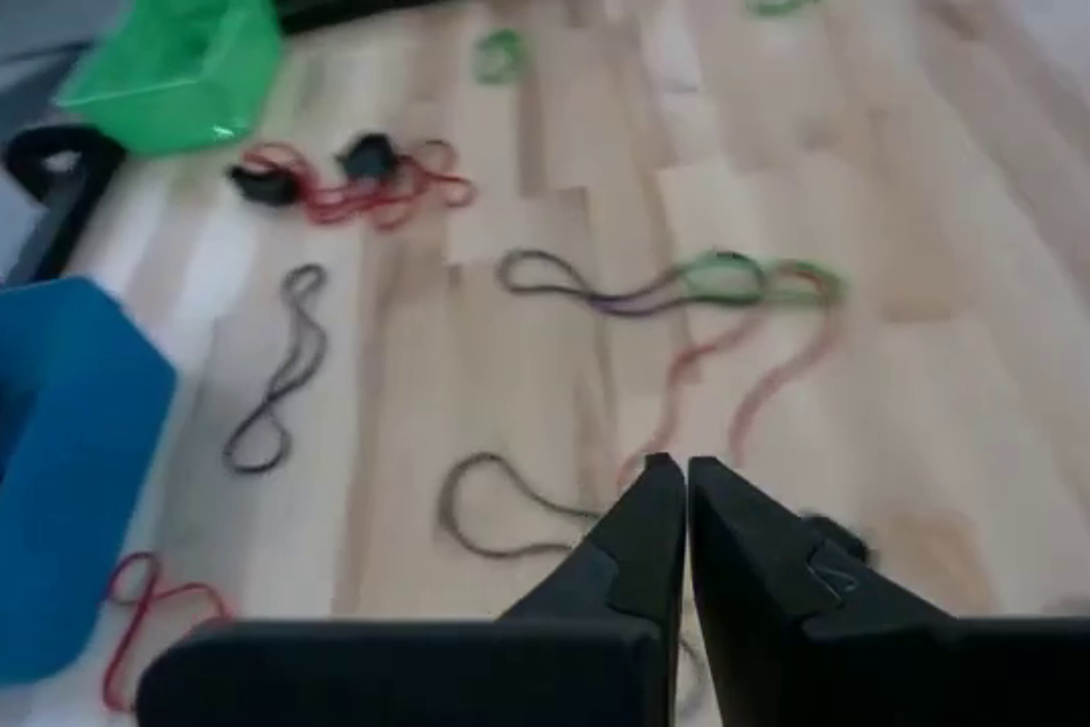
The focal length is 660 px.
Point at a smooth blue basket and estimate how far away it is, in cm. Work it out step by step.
Position in the image: (75, 382)
Opposite edges: (74, 279), (74, 659)
Size in pixels = 659 - 279 = 380 px
Physical size ≈ 18.0 cm
Distance from the camera = focal length * physical size / size in pixels = 660 * 18.0 / 380 = 31.3 cm
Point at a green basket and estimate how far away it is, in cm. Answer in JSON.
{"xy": [168, 87], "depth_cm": 44.4}
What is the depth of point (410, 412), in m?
0.326
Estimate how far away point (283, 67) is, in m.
0.542
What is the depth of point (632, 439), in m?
0.298
